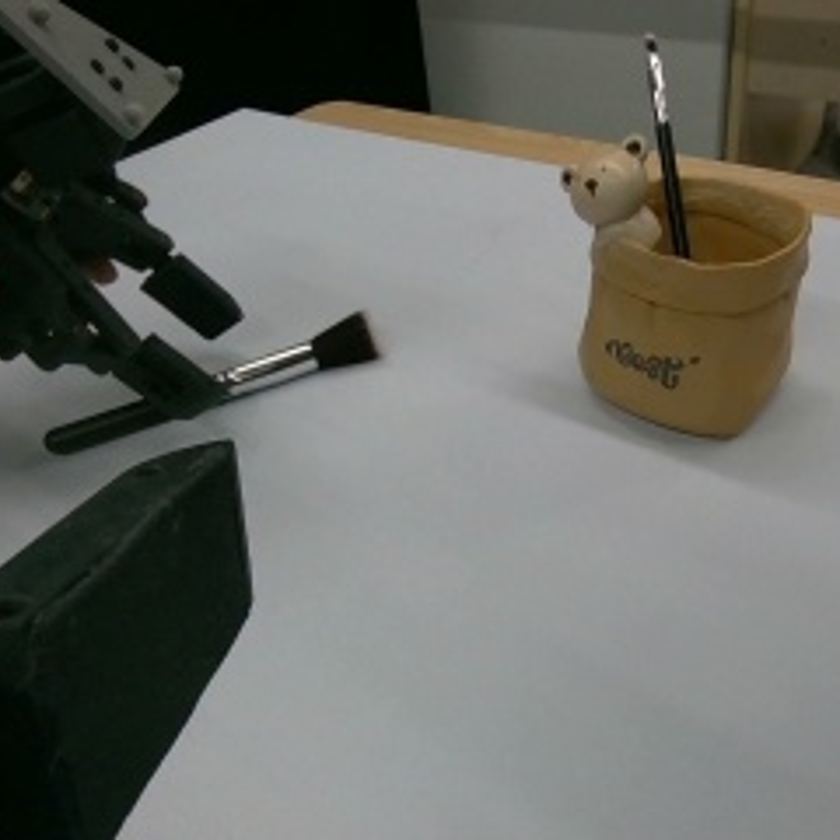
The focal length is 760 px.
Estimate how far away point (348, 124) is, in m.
0.678
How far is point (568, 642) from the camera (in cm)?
23.3
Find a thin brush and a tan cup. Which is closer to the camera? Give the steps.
Thin brush: pixel (341, 348), depth ≈ 35.0 cm
Tan cup: pixel (684, 341), depth ≈ 26.8 cm
Depths: 26.8 < 35.0
Answer: tan cup
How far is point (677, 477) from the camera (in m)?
0.281
